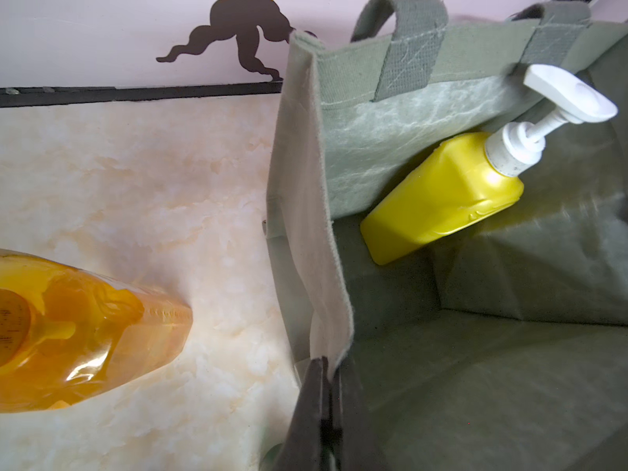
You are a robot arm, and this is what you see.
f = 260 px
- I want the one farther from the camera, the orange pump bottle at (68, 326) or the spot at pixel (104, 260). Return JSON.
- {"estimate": "spot at pixel (104, 260)"}
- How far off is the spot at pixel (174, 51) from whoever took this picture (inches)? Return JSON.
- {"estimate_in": 15.2}
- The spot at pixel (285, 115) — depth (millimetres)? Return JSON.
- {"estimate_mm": 128}
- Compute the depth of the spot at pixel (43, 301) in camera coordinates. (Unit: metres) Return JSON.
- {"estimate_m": 0.139}
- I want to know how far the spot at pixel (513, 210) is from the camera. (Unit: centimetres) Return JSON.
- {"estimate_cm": 23.3}
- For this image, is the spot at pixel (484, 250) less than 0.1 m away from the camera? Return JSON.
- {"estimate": false}
